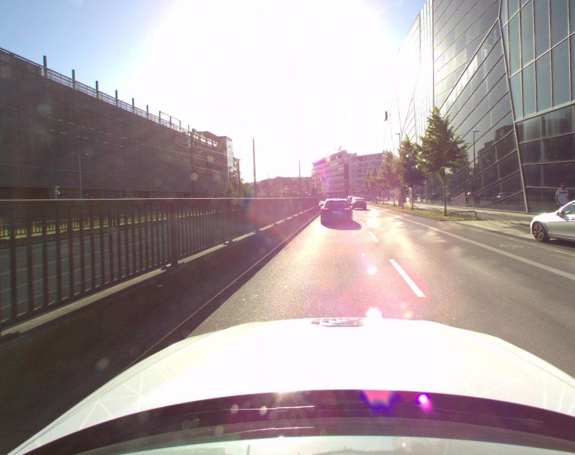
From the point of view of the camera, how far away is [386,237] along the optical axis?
10753 mm

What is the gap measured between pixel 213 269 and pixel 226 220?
60.7 inches

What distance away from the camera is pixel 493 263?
248 inches

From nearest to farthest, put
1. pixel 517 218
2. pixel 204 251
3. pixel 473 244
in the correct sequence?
pixel 204 251
pixel 473 244
pixel 517 218

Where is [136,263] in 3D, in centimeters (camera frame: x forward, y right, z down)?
(428, -181, 42)

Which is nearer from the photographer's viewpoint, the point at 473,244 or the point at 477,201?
the point at 473,244

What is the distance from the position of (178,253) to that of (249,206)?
13.2ft

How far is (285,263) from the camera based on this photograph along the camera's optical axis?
7044mm

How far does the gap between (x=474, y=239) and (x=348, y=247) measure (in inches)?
173

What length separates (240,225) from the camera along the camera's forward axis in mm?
8205

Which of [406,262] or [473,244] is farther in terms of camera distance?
[473,244]

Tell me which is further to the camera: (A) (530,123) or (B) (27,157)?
(B) (27,157)

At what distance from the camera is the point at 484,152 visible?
2233 centimetres

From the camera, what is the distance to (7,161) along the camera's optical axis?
162 feet

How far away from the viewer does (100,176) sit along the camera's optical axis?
66.7 meters

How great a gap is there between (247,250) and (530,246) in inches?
302

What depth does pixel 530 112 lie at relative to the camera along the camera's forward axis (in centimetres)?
1640

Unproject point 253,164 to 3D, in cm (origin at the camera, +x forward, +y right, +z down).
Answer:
(4148, -411, -813)

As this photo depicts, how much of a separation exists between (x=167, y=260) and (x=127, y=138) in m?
80.1

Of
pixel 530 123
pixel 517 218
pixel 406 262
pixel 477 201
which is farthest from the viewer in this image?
pixel 477 201

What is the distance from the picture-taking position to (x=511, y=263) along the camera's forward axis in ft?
20.5

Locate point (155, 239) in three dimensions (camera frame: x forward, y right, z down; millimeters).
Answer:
(4619, -1735, 144)

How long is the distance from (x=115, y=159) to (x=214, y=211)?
2872 inches
